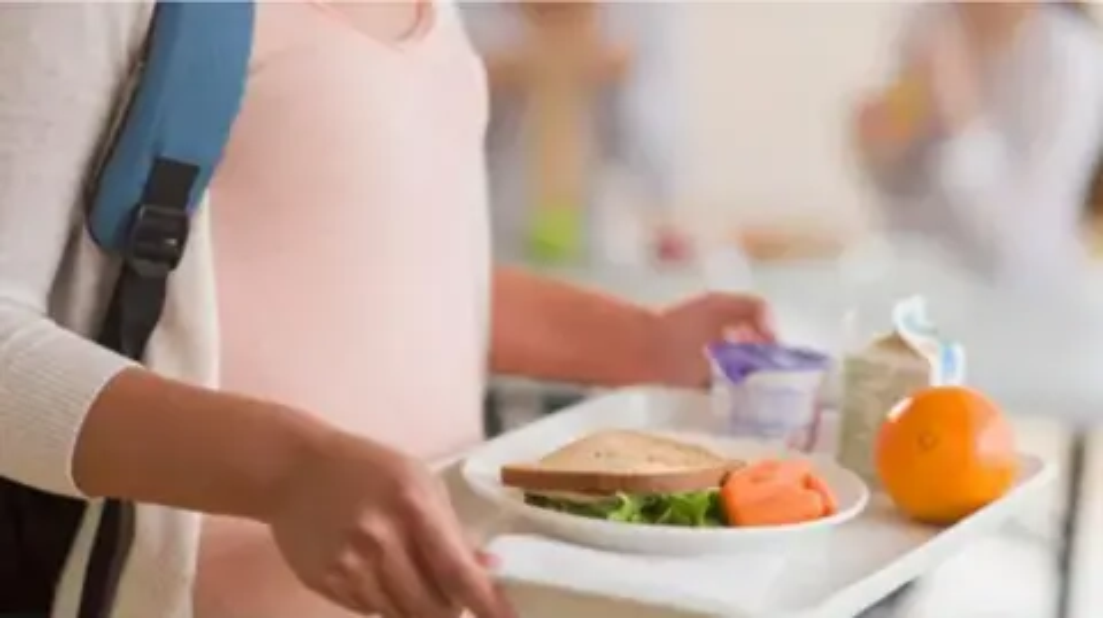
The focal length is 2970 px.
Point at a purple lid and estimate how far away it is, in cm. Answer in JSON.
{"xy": [761, 359], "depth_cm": 195.3}
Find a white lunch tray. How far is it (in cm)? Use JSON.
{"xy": [805, 573], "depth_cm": 162.5}
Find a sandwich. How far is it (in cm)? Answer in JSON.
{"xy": [628, 481], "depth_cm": 165.9}
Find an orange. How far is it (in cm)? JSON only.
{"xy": [945, 453], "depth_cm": 173.2}
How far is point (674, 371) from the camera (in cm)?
211.4
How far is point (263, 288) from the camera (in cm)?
177.9
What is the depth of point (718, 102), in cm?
262.8
